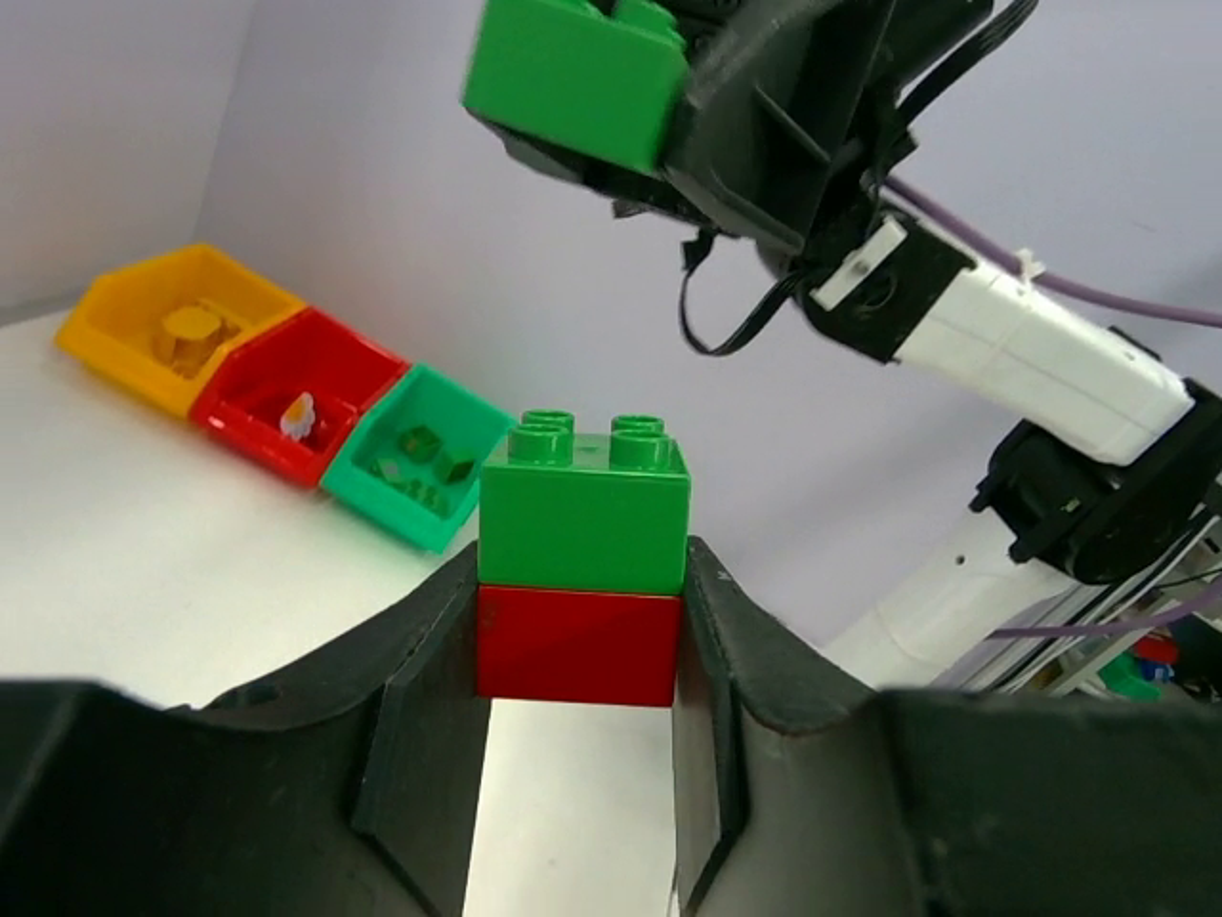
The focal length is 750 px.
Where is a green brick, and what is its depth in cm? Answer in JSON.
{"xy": [583, 511], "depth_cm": 11.0}
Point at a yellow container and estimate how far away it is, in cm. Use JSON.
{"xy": [159, 323], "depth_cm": 68.4}
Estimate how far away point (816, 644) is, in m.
0.899
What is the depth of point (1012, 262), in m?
0.345
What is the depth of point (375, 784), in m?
0.066
